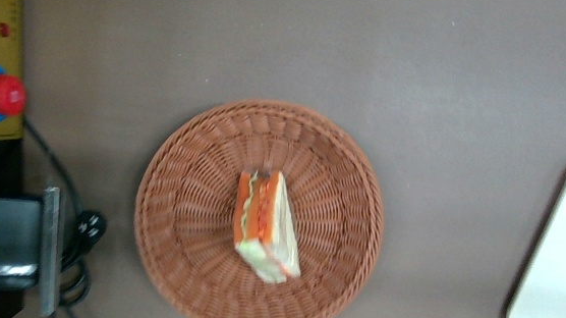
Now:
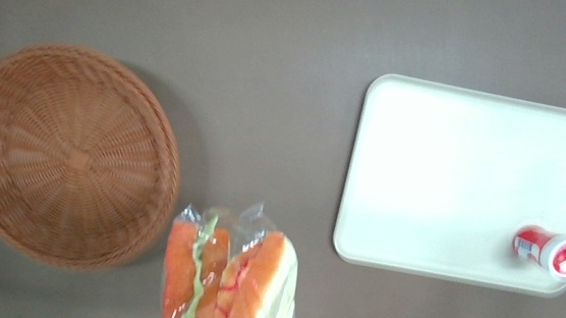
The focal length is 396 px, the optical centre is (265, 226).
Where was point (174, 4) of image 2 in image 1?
[386, 62]
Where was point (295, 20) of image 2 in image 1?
[509, 90]
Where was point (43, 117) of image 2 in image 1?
[224, 171]
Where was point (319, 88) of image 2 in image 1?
[520, 161]
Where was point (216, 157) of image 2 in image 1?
[400, 224]
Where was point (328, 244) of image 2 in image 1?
out of view
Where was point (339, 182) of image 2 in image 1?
[521, 257]
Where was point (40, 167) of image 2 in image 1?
[211, 223]
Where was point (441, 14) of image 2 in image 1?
out of view
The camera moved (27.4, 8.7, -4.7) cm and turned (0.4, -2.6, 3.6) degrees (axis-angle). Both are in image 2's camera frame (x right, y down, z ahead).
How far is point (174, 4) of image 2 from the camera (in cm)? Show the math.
In image 1: (386, 62)
Lens distortion: small
Without the rotation = (386, 62) rotated by (-0.4, 2.6, -3.6) degrees = (395, 55)
Shift in x = 395 - 174 = 221 px
Pixels from centre = 395 - 265 = 130 px
Depth = (focal length * move right - pixels from centre * move ahead) / shift = (396 * 27.4 - 130 * (-4.7)) / 221 = (10850.4 - (-611)) / 221 = 11461.4 / 221 = 51.9 cm
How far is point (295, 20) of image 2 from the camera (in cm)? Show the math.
In image 1: (509, 90)
Lens distortion: small
Without the rotation = (509, 90) rotated by (-0.4, 2.6, -3.6) degrees = (525, 73)
Shift in x = 525 - 295 = 230 px
Pixels from centre = 525 - 265 = 260 px
Depth = (focal length * move right - pixels from centre * move ahead) / shift = (396 * 27.4 - 260 * (-4.7)) / 230 = (10850.4 - (-1222)) / 230 = 12072.4 / 230 = 52.5 cm
